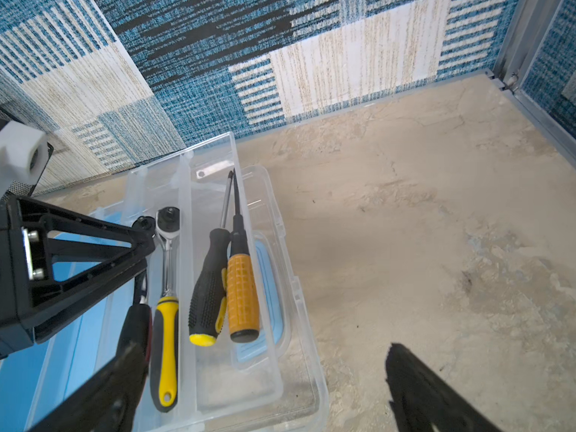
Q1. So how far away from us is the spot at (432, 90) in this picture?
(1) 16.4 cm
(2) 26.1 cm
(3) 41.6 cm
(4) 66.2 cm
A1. (3) 41.6 cm

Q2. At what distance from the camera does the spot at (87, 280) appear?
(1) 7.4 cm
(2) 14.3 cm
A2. (2) 14.3 cm

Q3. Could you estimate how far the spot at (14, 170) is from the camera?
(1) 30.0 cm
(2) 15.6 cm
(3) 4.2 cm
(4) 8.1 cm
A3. (2) 15.6 cm

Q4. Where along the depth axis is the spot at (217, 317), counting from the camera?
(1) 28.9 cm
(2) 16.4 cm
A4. (2) 16.4 cm

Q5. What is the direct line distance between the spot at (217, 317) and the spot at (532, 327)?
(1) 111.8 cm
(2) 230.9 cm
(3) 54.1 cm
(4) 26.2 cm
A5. (4) 26.2 cm

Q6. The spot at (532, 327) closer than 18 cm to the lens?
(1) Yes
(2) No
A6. (2) No

